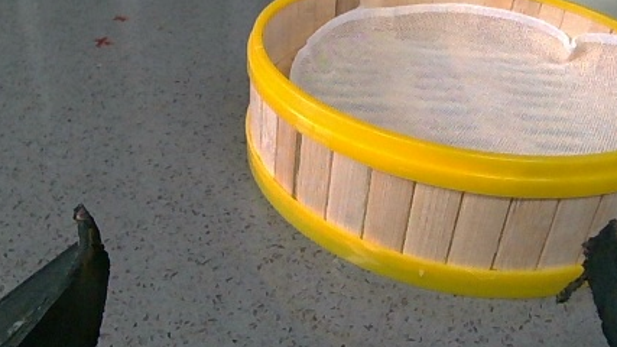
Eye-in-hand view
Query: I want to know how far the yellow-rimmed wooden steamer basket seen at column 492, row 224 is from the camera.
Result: I'd estimate 21 cm.
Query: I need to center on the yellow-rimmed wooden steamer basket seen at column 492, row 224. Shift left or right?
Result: I'd say right.
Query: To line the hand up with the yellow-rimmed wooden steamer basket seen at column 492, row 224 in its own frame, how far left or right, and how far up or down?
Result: Move the gripper 7 cm right and 7 cm down.
